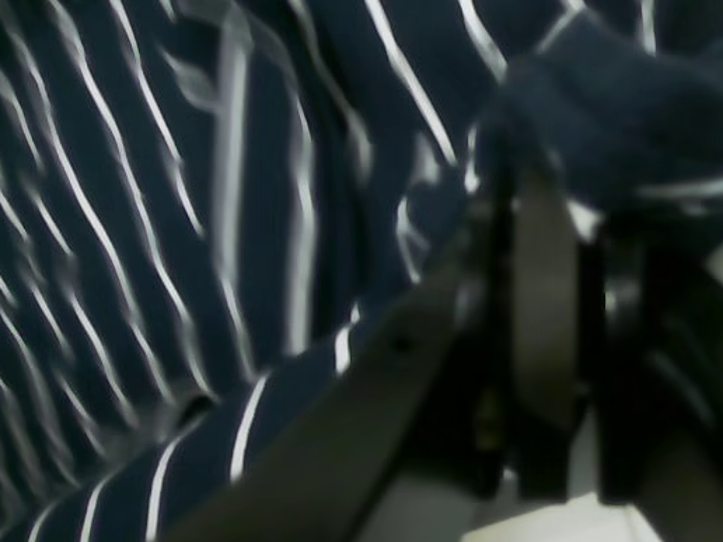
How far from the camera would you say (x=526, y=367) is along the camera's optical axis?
0.089 metres

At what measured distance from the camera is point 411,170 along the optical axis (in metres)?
0.211

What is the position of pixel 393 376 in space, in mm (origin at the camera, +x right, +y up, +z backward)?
(4, -11, -80)

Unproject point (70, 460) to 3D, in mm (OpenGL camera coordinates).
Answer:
(-106, -73, -332)

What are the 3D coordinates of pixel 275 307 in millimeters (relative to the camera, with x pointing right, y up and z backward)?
(-24, -12, -255)

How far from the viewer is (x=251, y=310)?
0.261m

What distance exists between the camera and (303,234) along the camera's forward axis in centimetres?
24.2

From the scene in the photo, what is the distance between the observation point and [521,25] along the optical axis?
7.03 inches

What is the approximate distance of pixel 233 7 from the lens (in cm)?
24.8

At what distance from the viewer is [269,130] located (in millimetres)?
243

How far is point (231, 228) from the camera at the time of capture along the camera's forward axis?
26.0 centimetres

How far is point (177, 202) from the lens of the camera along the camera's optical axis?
10.70 inches

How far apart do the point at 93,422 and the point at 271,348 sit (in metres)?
0.093
